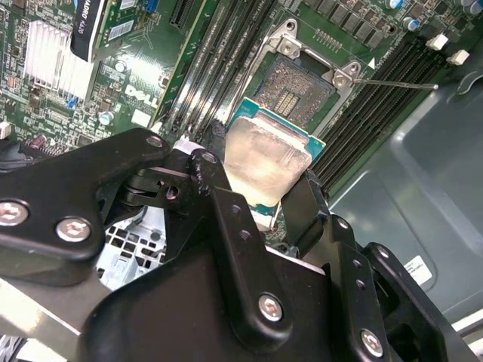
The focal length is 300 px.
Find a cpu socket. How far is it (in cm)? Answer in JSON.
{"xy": [293, 84], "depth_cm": 22.1}
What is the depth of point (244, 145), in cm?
13.8
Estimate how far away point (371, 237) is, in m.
0.222
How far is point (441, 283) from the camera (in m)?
0.162
